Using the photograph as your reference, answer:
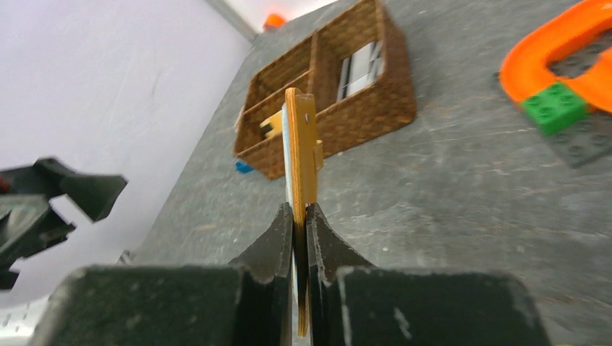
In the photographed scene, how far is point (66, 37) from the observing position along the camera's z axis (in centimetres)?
68.5

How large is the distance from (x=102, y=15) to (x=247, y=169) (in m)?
0.538

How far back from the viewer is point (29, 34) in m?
0.647

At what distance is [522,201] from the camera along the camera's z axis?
258 mm

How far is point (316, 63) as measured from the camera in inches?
17.59

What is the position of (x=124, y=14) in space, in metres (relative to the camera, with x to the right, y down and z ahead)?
(-0.437, -0.387, 0.750)

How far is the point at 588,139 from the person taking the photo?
23.9 cm

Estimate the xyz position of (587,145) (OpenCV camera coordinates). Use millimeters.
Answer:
(219, -22, 239)

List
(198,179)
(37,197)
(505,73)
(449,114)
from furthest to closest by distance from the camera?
(198,179), (449,114), (505,73), (37,197)

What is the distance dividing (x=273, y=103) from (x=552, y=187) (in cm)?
37.0

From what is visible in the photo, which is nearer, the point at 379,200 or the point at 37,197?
the point at 37,197

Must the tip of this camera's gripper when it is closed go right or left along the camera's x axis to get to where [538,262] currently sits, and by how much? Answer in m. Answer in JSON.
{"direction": "right", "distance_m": 0.178}

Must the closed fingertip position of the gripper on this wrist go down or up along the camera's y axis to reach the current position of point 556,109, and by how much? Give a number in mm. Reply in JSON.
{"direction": "up", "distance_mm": 68}

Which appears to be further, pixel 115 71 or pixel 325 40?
pixel 115 71

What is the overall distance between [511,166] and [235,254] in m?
0.384

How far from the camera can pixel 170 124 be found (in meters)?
0.846

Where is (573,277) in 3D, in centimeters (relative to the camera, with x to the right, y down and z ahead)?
(18.8, 7.2, 21.6)

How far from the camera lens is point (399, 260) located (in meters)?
0.305

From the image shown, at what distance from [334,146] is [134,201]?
2.062ft

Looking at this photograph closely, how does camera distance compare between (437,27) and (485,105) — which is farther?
(437,27)

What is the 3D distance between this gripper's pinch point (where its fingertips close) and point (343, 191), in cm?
25.3

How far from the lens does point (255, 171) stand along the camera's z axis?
0.559 metres

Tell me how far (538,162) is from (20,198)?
0.444 metres

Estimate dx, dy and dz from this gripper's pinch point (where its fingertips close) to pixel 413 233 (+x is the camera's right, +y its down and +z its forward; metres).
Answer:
(0.110, 0.043, 0.159)

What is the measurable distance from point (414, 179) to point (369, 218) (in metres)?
0.065

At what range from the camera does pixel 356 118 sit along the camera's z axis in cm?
37.5

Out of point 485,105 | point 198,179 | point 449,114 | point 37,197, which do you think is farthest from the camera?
point 198,179
